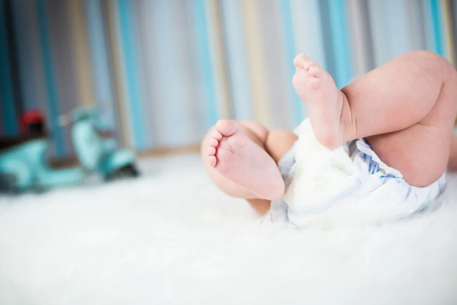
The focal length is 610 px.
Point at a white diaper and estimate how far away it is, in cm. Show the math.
Pixel: (345, 186)
Opposite edges: (283, 176), (438, 197)
Size in pixels = √((438 − 283)² + (197 − 176)²) = 156 px
Physical size ≈ 17.0 cm
Distance from the camera = focal length × physical size ÷ size in pixels = 610 × 17.0 ÷ 156 = 66.5 cm
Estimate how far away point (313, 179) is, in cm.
66.4
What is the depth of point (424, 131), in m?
0.658
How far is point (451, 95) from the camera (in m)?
0.658
